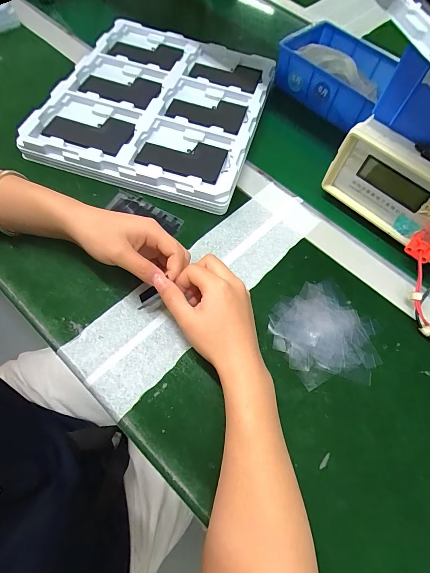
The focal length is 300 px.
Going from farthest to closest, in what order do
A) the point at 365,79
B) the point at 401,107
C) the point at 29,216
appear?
the point at 365,79 > the point at 401,107 > the point at 29,216

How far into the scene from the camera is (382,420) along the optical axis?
30.3 centimetres

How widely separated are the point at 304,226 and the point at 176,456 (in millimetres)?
304

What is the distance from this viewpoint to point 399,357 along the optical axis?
334 millimetres

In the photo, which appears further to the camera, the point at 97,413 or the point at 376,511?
the point at 97,413

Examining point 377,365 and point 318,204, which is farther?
point 318,204

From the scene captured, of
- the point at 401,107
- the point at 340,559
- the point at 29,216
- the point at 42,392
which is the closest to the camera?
the point at 340,559

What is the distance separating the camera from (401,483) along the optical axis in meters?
0.28

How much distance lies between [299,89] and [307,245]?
1.004ft

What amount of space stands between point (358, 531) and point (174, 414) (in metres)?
0.18

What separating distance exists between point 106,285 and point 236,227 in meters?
0.17

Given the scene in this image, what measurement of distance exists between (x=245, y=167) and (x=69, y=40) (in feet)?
1.26

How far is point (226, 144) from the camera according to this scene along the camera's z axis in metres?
0.43

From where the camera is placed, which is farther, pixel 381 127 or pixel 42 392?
pixel 42 392

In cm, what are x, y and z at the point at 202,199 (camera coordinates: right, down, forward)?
(-1.5, -10.8, 38.1)

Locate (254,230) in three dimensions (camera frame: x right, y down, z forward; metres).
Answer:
(0.051, -0.073, 0.396)

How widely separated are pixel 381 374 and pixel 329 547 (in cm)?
16.4

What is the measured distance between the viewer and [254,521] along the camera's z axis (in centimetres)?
21.0

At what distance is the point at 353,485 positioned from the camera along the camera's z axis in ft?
0.90

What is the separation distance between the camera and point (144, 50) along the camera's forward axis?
1.627 ft

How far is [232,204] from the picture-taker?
41.5 cm

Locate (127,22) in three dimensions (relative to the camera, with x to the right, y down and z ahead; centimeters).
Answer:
(-14.0, -42.5, 49.0)

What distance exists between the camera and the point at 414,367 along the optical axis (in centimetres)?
33.1
